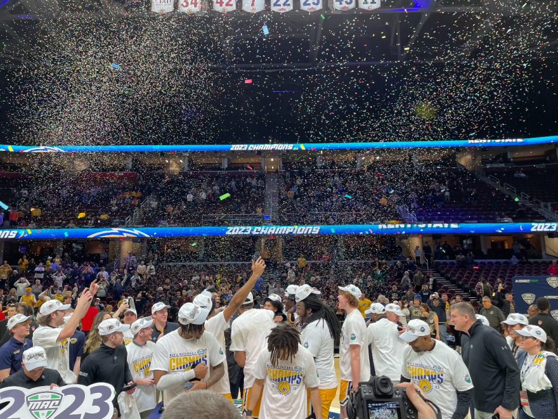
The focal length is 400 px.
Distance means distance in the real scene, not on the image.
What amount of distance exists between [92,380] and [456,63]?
2438cm

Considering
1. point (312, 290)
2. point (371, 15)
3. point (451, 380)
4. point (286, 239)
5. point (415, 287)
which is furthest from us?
point (286, 239)

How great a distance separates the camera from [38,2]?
17.0 metres

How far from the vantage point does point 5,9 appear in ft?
57.9

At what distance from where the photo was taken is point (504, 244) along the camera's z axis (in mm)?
24875

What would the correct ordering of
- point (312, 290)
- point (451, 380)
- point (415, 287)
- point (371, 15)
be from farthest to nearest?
point (371, 15)
point (415, 287)
point (312, 290)
point (451, 380)

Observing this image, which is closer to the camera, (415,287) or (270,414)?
(270,414)

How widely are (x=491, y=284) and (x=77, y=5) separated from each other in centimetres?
2163

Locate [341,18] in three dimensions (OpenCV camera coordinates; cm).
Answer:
(307, -941, 1973)

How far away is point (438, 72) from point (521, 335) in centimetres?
2262

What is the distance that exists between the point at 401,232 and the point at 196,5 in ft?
45.0

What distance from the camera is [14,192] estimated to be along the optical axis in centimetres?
2336

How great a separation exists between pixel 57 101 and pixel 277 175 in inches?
525

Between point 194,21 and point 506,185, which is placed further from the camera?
point 506,185

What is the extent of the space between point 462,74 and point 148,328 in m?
24.3

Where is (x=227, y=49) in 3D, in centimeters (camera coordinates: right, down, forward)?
(-277, -857, 2144)

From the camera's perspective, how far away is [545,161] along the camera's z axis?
24922 mm

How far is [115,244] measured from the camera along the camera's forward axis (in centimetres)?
2438

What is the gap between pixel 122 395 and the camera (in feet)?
12.2

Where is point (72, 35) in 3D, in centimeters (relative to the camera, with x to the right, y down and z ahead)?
(-1050, -884, 2039)

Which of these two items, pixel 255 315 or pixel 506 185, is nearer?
pixel 255 315

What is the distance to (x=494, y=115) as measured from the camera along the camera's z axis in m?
23.6

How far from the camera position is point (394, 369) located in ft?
15.5
